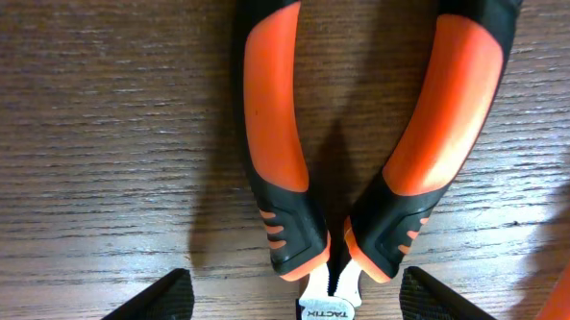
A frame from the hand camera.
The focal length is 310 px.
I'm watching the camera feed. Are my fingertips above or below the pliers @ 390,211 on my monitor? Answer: below
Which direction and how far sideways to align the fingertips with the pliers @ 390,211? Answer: 0.023 metres to the right
